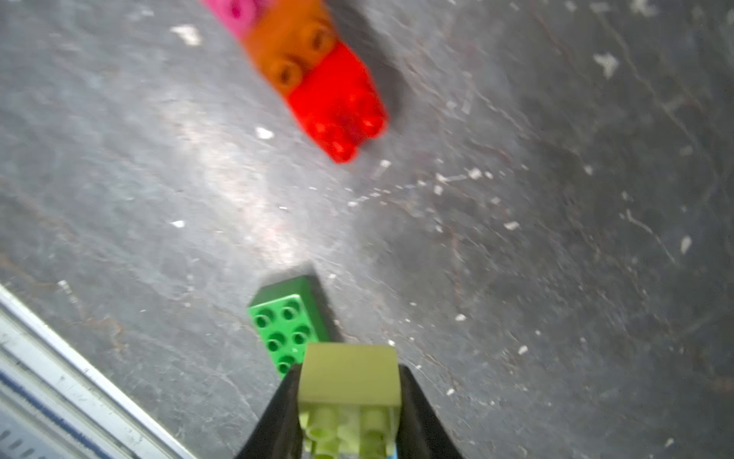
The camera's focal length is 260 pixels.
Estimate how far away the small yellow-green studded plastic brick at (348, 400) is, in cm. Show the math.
True size ≈ 3.1 cm
Edge pixels: (297, 400), (401, 400)
Size in pixels = 401 - 297 = 104 px
Distance from the camera = focal length * true size / size in pixels = 260 * 3.1 / 104 = 7.8 cm
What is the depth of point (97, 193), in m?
0.145
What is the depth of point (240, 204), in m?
0.145
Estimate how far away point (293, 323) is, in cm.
14.6
